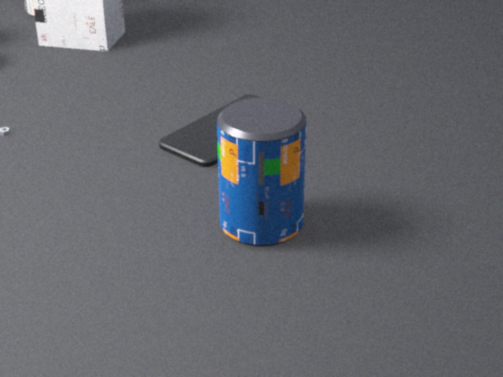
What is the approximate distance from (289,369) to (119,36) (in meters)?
0.66

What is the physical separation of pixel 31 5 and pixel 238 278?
0.66m

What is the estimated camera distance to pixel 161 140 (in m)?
0.89

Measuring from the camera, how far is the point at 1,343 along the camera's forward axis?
64.4cm

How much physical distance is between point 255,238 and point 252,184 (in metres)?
0.05

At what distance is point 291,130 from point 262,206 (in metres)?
0.07

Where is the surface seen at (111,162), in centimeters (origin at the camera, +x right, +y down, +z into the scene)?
(-14.1, -2.6, 87.1)

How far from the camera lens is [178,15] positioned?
1225mm

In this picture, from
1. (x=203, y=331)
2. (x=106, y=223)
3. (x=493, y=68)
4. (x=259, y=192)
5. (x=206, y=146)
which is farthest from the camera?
(x=493, y=68)

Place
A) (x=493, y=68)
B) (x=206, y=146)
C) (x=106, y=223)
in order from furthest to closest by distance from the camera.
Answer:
(x=493, y=68) → (x=206, y=146) → (x=106, y=223)

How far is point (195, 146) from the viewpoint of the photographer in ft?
2.90

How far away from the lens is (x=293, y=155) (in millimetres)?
708

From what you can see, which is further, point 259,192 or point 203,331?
point 259,192

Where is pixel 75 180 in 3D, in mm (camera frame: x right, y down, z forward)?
(-171, -8, 843)

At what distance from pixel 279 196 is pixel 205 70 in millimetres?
384

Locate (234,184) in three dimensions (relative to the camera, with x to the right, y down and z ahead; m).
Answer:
(-0.014, -0.004, 0.719)

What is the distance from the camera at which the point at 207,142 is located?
890mm

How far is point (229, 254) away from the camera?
0.74 m

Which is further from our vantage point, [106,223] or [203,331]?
[106,223]

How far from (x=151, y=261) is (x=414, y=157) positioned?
30.5 centimetres

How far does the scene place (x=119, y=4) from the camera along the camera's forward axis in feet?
3.73

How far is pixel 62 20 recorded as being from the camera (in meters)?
1.10

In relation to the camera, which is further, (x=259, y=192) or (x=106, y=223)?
(x=106, y=223)
